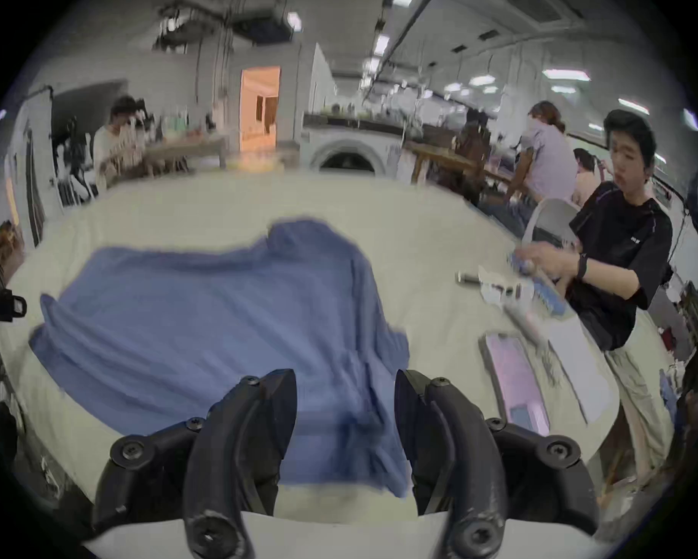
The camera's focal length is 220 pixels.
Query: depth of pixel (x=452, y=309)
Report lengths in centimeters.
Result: Around 30.8 cm.
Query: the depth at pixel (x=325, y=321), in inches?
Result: Around 10.2 in.
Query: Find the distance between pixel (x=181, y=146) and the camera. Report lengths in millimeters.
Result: Around 743 mm.
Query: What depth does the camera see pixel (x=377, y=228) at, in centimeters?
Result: Around 47.8 cm.
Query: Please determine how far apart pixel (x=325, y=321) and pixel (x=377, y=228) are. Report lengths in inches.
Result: Around 11.4 in.
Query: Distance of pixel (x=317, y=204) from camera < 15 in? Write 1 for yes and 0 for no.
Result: 0
